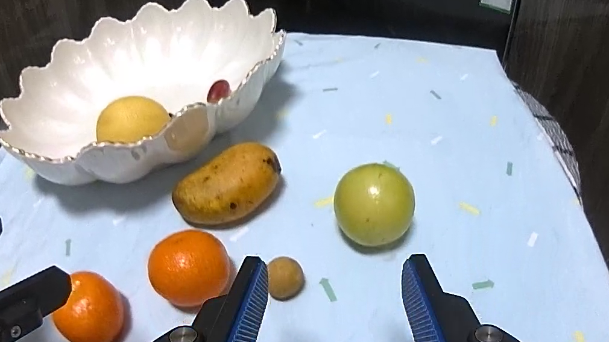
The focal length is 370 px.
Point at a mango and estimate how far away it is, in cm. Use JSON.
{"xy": [228, 191], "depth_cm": 22.3}
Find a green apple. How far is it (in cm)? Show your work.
Position in the image: (374, 205)
Opposite edges: (371, 163), (377, 249)
Size in the image = sqrt((377 - 371)^2 + (249 - 163)^2) = 86 px
Physical size: about 5.0 cm
Distance from the camera = focal length * physical size / size in the image = 370 * 5.0 / 86 = 21.5 cm
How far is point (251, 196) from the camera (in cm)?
22.9
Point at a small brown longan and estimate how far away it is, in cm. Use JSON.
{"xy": [285, 278], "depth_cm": 19.2}
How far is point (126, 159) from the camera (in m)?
0.21
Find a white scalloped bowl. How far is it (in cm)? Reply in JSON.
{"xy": [46, 108], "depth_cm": 29.4}
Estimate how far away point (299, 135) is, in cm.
30.4
